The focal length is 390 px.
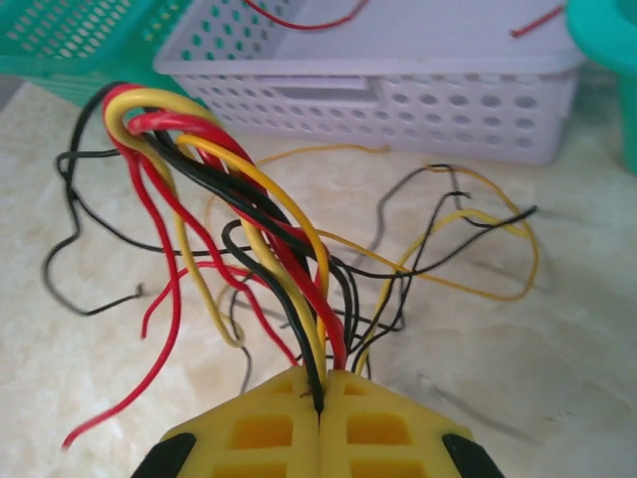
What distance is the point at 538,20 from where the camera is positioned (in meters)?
0.254

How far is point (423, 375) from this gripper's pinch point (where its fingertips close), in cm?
11.3

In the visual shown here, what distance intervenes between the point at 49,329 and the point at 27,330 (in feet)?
0.087

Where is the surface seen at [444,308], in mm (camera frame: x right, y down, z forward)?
(64, 33, 201)

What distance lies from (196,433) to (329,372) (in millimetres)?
33

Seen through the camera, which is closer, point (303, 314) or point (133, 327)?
point (303, 314)

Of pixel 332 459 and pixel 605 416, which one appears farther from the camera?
pixel 605 416

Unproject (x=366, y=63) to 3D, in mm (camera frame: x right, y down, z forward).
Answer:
(22, -84, 182)

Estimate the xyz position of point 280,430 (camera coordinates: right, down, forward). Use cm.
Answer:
(-0.7, 3.5, 7.2)

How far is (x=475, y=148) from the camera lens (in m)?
0.219

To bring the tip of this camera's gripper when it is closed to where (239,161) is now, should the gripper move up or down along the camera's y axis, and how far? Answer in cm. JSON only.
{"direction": "up", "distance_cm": 5.0}

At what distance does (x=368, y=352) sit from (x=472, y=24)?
0.785 ft

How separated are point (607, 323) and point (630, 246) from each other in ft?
0.129

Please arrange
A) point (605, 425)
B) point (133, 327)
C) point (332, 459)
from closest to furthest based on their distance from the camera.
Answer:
point (332, 459) → point (605, 425) → point (133, 327)

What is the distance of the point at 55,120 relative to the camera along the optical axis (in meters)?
0.468

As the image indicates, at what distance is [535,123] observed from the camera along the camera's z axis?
0.181m

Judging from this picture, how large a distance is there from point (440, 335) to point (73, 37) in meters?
0.486

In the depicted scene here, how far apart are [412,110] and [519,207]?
0.253 feet

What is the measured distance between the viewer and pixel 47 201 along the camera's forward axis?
0.394 metres

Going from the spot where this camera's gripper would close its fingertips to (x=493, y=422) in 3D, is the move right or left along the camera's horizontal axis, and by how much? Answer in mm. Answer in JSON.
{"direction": "right", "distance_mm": 76}

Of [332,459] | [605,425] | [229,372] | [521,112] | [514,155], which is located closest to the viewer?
[332,459]

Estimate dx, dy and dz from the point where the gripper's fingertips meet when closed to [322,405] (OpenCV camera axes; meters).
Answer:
(0.000, -0.005, -0.020)

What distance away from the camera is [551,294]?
18.4cm

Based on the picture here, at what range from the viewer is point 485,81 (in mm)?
166

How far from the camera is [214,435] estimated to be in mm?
64

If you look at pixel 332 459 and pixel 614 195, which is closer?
pixel 332 459

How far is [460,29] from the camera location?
0.278 m
